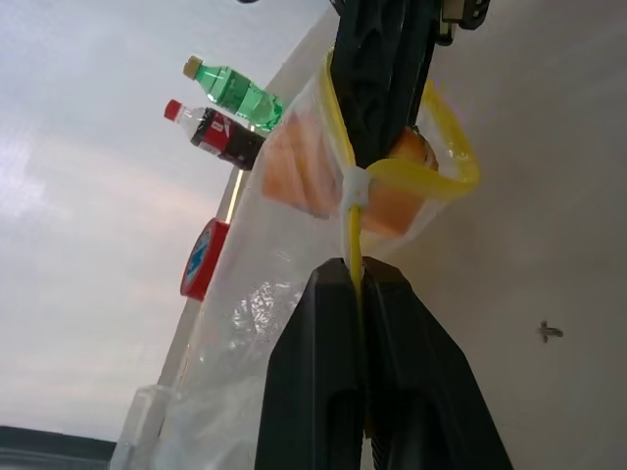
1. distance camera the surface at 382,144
about 108 mm
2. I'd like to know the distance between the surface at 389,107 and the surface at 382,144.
about 10 mm
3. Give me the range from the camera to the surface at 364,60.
about 107 mm
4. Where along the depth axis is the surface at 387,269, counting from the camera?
about 83 mm
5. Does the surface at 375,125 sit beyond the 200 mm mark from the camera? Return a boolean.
false
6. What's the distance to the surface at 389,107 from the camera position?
about 107 mm
